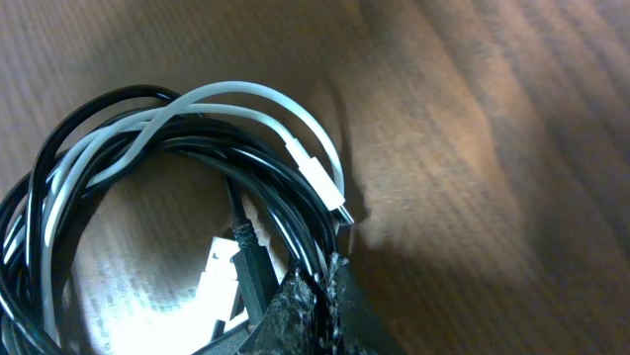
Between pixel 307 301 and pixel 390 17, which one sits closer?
pixel 307 301

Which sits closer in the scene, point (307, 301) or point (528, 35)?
point (307, 301)

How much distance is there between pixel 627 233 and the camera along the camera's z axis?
0.095m

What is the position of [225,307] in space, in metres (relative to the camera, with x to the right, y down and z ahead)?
(-0.030, 0.043, 0.106)

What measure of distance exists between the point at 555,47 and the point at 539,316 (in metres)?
0.086

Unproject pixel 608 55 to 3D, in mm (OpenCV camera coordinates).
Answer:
(95, -39, 104)

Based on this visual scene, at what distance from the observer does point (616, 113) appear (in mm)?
100

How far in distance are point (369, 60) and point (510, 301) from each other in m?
0.091

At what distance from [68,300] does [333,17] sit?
0.476ft

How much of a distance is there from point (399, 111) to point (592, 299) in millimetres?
80

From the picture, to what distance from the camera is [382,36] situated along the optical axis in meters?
0.116

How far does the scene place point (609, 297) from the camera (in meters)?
0.093

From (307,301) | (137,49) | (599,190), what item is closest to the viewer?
(307,301)

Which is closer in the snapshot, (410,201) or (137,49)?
(410,201)

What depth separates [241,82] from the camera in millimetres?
112

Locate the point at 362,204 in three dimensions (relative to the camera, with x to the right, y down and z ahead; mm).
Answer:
(16, 9, 108)

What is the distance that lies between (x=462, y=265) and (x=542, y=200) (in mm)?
32

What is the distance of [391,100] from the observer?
0.112m

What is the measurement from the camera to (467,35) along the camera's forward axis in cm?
11.2

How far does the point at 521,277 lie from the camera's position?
9.7cm

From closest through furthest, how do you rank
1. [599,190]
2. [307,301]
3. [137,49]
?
[307,301] < [599,190] < [137,49]

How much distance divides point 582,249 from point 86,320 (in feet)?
0.548

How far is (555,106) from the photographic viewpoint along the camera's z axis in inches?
4.07
